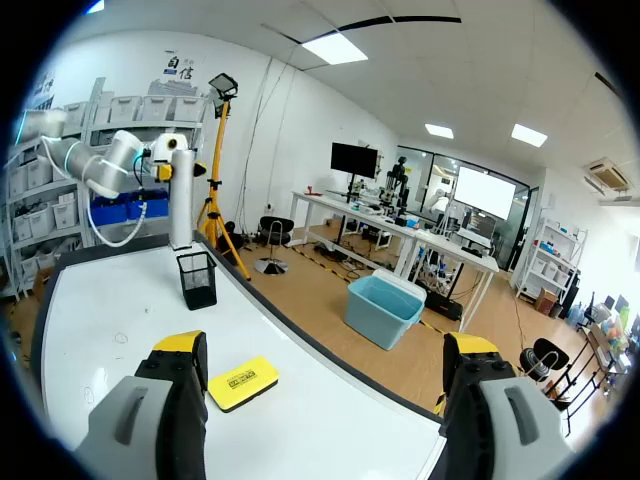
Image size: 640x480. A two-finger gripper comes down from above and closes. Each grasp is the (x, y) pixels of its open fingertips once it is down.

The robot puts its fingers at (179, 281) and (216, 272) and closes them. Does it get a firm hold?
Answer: Yes

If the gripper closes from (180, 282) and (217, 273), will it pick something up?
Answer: Yes

